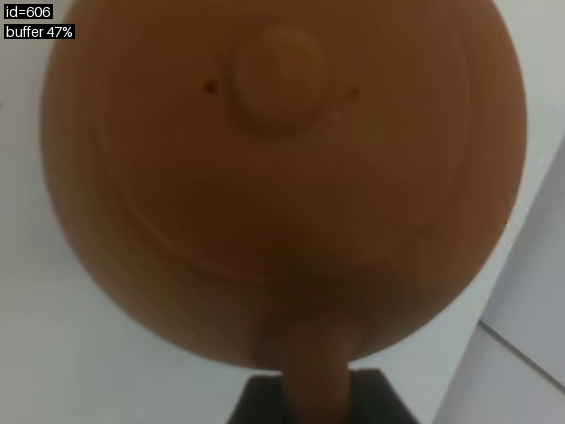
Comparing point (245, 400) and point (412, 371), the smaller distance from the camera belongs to point (245, 400).
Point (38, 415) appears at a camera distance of 0.260 m.
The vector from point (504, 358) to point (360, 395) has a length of 0.338 m.
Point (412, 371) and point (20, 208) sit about 0.263 m from each other.
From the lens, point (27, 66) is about 0.199 m away.
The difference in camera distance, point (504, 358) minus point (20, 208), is 0.197 m.
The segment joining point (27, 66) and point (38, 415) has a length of 0.132 m.
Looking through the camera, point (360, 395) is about 0.103 m away.
